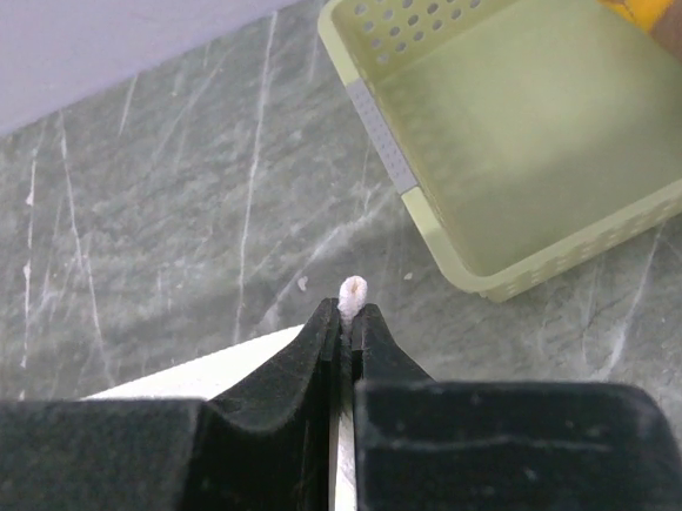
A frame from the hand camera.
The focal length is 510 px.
How much extra depth does the spot at pixel x=420, y=60 have over the spot at pixel x=664, y=28, in meters? Round it. Digits only.
0.09

Who's farther from the camera here, the spot at pixel x=386, y=53 or the spot at pixel x=453, y=344?
spot at pixel x=386, y=53

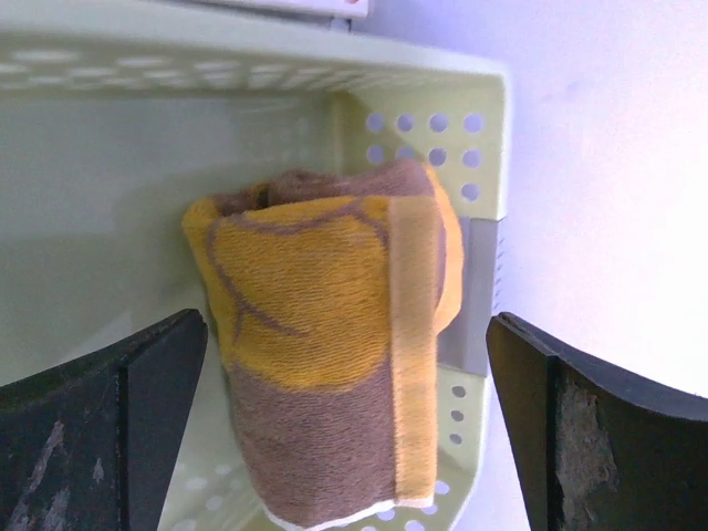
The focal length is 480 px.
How much extra depth does the spot at pixel x=236, y=193 have over the spot at pixel x=72, y=283, in meters? Round it. Digits only.
0.04

Who's farther from the camera here, the spot at pixel x=0, y=196 or the spot at pixel x=657, y=300?
spot at pixel x=657, y=300

